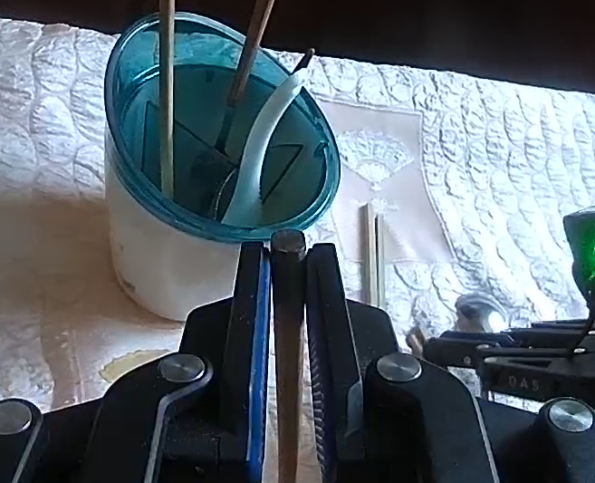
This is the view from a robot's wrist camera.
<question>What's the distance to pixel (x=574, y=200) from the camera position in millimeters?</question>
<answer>528 mm</answer>
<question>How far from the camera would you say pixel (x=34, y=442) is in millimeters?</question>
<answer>69 mm</answer>
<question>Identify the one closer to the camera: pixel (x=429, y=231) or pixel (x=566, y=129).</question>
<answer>Pixel (x=429, y=231)</answer>
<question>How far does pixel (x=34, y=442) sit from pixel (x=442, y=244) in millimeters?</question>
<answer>397 mm</answer>
